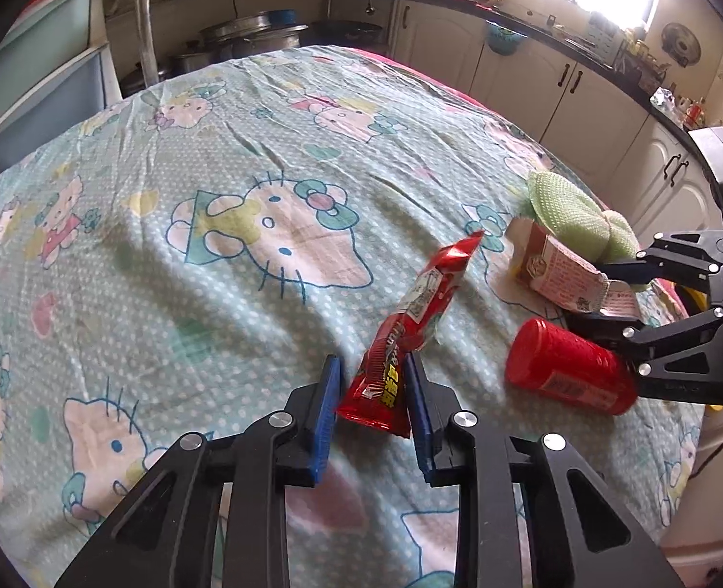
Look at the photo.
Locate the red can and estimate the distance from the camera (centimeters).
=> (568, 373), 11 cm
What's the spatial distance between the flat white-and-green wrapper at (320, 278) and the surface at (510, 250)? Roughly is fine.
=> I can't see the flat white-and-green wrapper here.
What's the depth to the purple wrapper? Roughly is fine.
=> I can't find the purple wrapper in this picture.
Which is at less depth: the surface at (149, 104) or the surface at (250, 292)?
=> Going with the surface at (250, 292).
